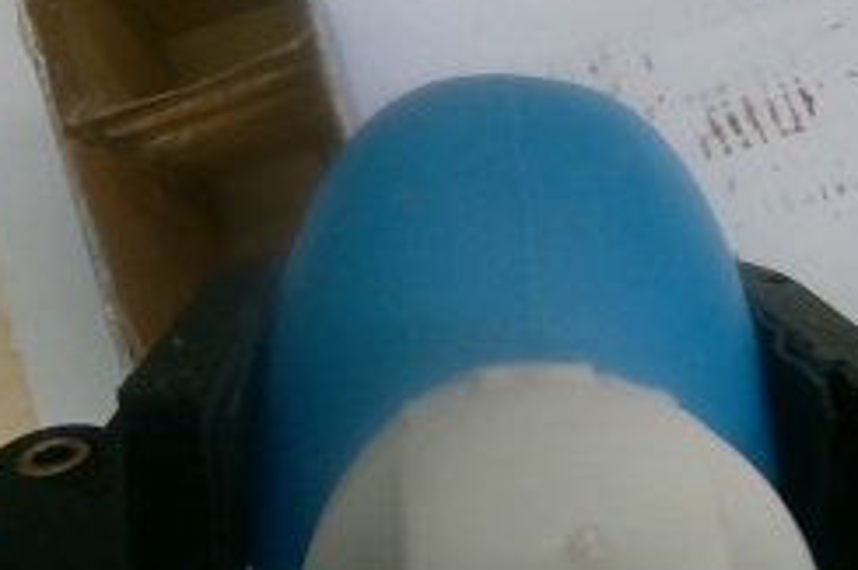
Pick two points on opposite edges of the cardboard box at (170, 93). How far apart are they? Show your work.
Real size ≈ 10.3 cm
Endpoints: (56, 128), (318, 49)
Apparent size = √((318 − 56)² + (128 − 49)²) = 274 px
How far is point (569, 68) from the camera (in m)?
0.444
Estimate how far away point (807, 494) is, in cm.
8.1
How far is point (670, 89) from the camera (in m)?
0.442
